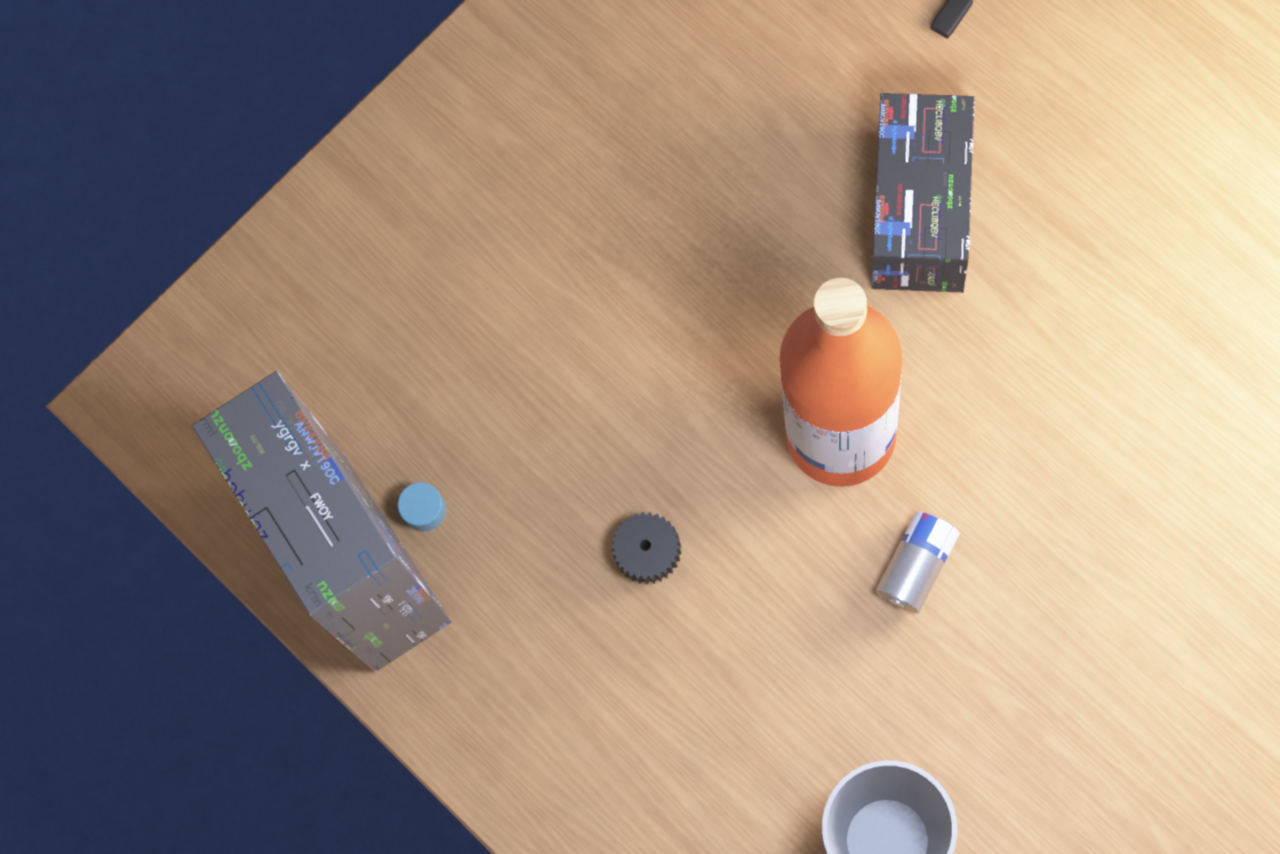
The camera is separated from the gear at pixel (642,537) by 1.70 metres.
The distance between the camera and the box at pixel (923,192) comes out to 1.69 metres.
Measured in 3D, the distance from the battery at pixel (917,562) to the gear at pixel (642,537) is 0.19 metres.
